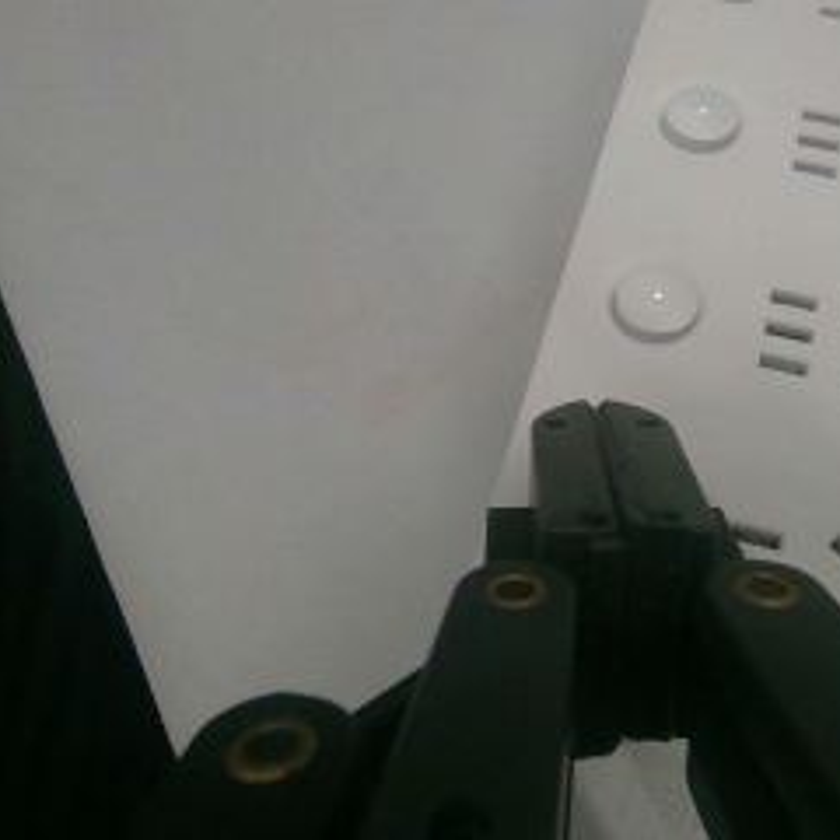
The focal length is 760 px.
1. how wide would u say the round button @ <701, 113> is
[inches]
0.6 in
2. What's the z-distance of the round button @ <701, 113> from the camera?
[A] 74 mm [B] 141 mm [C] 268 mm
B
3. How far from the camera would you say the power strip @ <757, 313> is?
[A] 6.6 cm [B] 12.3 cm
B
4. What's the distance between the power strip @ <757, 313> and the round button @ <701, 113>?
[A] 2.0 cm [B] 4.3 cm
B
